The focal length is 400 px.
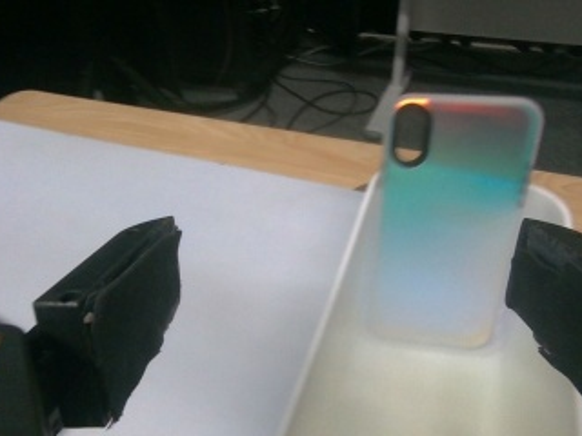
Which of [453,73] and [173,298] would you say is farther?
[453,73]

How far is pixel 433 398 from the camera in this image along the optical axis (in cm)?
21.8

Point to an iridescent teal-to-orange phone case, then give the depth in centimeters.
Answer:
[453,226], 20.3 centimeters

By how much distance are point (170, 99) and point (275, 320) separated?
1.421m

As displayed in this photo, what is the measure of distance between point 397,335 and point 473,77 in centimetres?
173.6

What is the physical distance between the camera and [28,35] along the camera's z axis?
124.8 cm

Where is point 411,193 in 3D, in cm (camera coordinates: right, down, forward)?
(6.2, -1.3, 20.1)

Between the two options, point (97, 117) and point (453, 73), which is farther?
point (453, 73)

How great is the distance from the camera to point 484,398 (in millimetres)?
215

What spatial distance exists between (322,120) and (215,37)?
19.42 inches

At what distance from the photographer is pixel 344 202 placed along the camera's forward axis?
1.104 ft

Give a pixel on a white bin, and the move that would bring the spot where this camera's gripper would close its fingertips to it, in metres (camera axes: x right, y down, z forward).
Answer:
(401, 384), offset (0.051, 0.090, 0.113)

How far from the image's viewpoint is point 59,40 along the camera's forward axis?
4.389 feet

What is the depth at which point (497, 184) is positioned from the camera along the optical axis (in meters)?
0.190

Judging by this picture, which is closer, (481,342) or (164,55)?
(481,342)

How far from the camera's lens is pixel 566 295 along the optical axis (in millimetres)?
75

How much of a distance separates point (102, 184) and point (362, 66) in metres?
1.658

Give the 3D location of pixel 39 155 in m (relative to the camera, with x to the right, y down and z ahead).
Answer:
(-0.269, -0.067, 0.429)

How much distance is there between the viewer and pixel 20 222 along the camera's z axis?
0.355m
